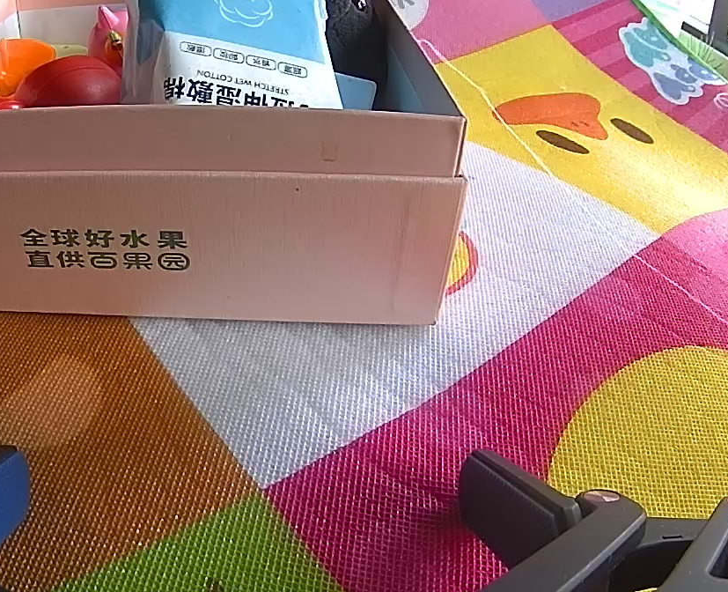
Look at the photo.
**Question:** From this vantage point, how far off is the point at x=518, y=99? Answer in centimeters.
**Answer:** Approximately 39.3 centimeters.

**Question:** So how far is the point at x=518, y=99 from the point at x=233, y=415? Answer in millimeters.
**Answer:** Approximately 301 millimeters.

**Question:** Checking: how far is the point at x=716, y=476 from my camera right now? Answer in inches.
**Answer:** Approximately 6.6 inches.

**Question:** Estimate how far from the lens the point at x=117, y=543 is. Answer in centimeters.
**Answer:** Approximately 13.4 centimeters.

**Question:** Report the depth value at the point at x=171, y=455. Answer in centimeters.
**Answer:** Approximately 15.7 centimeters.

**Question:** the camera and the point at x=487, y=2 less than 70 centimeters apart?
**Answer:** Yes.

